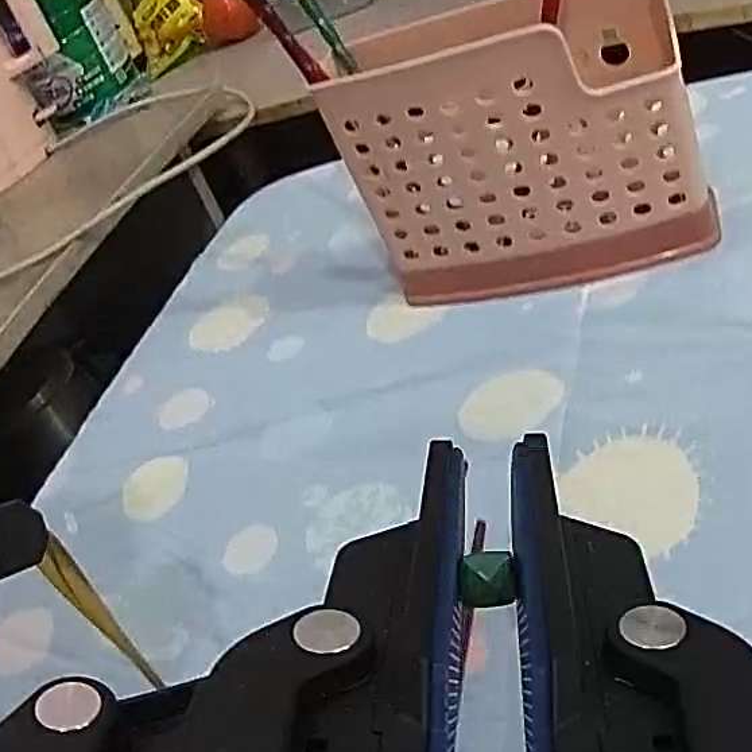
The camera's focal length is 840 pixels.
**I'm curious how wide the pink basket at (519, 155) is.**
Roughly 17.9 centimeters

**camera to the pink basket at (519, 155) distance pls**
Roughly 41.7 centimeters

